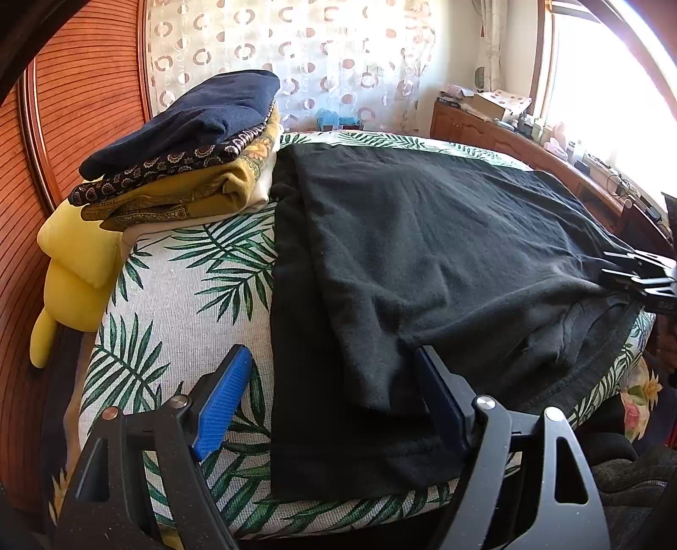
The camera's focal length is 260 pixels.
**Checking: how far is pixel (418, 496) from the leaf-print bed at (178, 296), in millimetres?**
161

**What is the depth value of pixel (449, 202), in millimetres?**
202

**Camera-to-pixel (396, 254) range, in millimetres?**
145

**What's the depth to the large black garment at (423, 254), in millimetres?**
150

